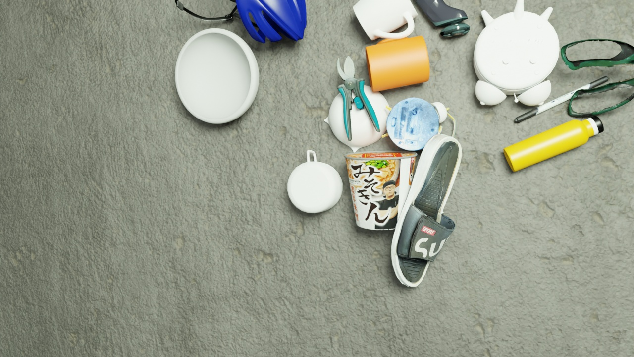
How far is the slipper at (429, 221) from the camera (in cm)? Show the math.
Edges: (456, 140), (402, 284)
Physical span parallel to the image plane ≈ 25.5 cm
Span in the image = sqrt((456 - 402)^2 + (284 - 140)^2) = 154 px
Focal length ≈ 450 px
Depth = focal length * physical span / span in the image = 450 * 25.5 / 154 = 74.5 cm
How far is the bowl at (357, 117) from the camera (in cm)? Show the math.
Edges: (380, 92), (342, 142)
Physical span parallel to the image plane ≈ 11.4 cm
Span in the image = sqrt((380 - 342)^2 + (142 - 92)^2) = 63 px
Depth = focal length * physical span / span in the image = 450 * 11.4 / 63 = 81.4 cm
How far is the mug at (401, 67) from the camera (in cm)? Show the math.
Edges: (367, 68), (428, 57)
Physical span parallel to the image plane ≈ 10.8 cm
Span in the image = sqrt((428 - 367)^2 + (68 - 57)^2) = 62 px
Depth = focal length * physical span / span in the image = 450 * 10.8 / 62 = 78.4 cm
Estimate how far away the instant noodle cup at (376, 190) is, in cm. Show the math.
Edges: (381, 151), (381, 230)
Physical span parallel to the image plane ≈ 13.6 cm
Span in the image = 230 - 151 = 79 px
Depth = focal length * physical span / span in the image = 450 * 13.6 / 79 = 77.5 cm
